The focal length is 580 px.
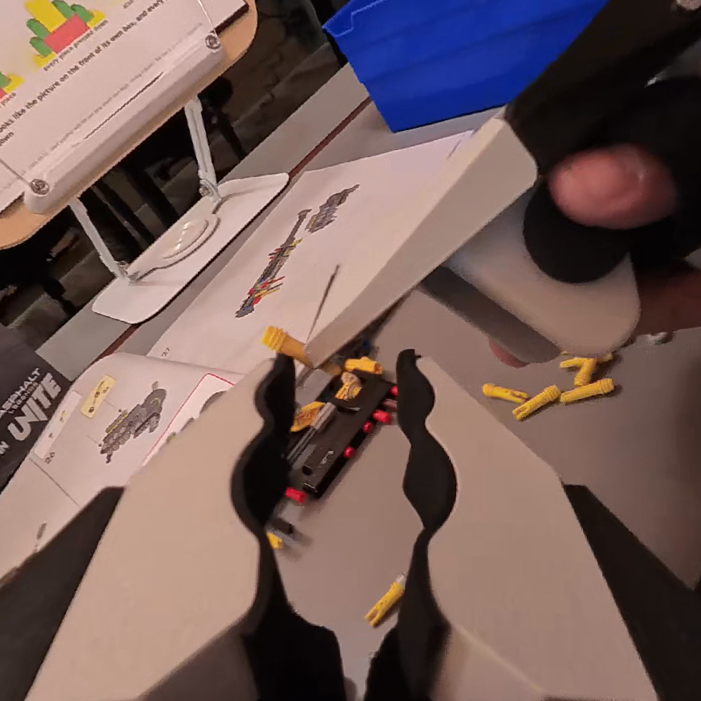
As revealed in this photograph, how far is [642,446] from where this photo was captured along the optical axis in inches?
8.04

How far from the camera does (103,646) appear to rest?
0.07 meters

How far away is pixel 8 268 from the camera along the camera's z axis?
2.00 m

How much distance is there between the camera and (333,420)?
298 mm

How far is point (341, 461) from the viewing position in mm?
270

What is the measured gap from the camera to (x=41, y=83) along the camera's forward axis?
483mm

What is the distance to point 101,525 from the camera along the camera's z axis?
0.276 ft

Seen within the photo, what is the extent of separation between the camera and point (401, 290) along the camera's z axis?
13.0 cm

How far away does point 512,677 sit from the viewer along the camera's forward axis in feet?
0.20
